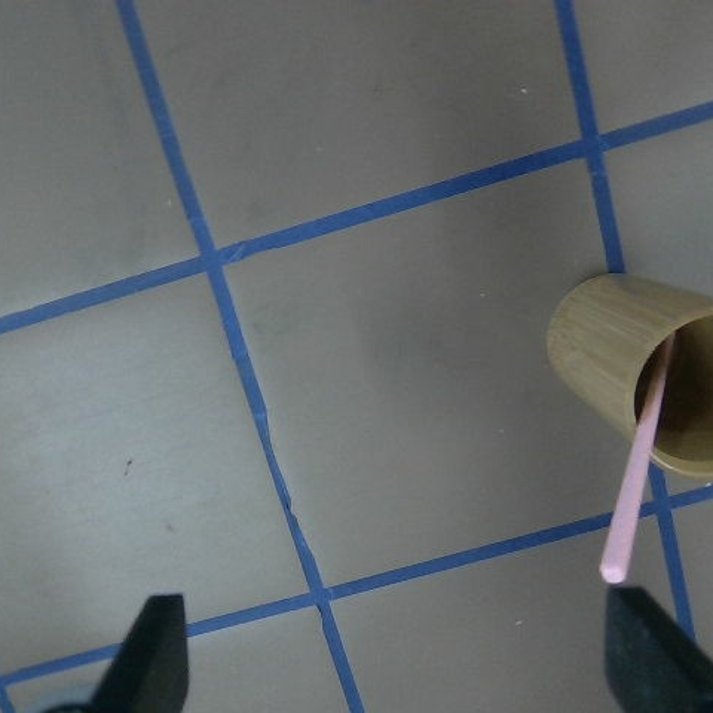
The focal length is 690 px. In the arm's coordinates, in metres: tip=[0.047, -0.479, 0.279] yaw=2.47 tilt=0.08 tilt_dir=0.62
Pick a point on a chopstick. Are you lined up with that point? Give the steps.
Chopstick: at (637, 476)
Going straight down, the gripper lands at: (370, 371)
Gap right in the image: about 0.107 m
Gap up in the image: about -0.014 m
Image right, in the arm's axes = (cos(yaw), sin(yaw)) = (cos(2.47), sin(2.47)) = (-0.783, 0.622)
Image up, in the arm's axes = (-sin(yaw), cos(yaw)) = (-0.622, -0.783)
Move = gap right * image right + gap up * image up = 0.107 * (-0.783, 0.622) + (-0.014) * (-0.622, -0.783) = (-0.075, 0.078) m
New position = tip + move = (0.047, -0.479) + (-0.075, 0.078) = (-0.028, -0.401) m
Distance to move = sqrt((-0.075)^2 + 0.078^2) = 0.108 m
Lined up (within 0.02 m)? 0.108 >= 0.02, so no
